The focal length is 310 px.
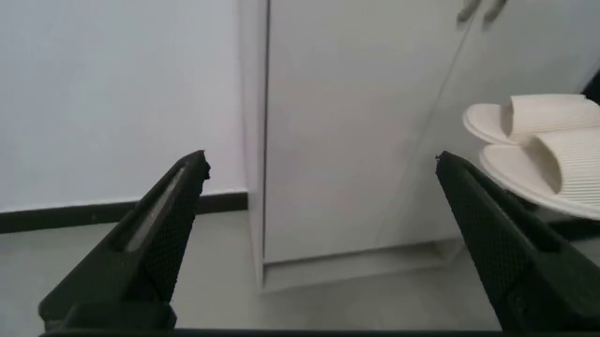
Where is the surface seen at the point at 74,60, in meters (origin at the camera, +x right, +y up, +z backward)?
(-0.416, 0.213, -0.567)

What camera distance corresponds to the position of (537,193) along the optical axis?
0.26 m

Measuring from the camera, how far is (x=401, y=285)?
80.8 cm

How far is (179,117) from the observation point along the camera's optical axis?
0.69 metres

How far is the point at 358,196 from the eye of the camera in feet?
1.94

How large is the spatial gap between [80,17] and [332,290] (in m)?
0.78

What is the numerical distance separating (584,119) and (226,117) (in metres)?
0.62

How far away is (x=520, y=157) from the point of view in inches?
11.93

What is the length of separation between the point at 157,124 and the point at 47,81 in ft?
0.68

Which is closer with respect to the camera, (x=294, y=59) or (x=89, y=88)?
(x=294, y=59)

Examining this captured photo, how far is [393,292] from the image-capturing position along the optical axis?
79.3cm

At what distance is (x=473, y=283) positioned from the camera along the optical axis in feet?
2.73

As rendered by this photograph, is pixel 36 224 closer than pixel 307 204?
No

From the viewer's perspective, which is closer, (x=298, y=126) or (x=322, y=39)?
(x=322, y=39)

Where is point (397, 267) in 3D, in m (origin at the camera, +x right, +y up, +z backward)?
(0.281, -0.260, -0.845)

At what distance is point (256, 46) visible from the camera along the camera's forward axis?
0.35m

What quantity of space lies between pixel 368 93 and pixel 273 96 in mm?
138

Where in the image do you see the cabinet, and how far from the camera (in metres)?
(347, 140), 0.482 metres

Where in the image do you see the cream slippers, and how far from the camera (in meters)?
(539, 140), 0.305 meters
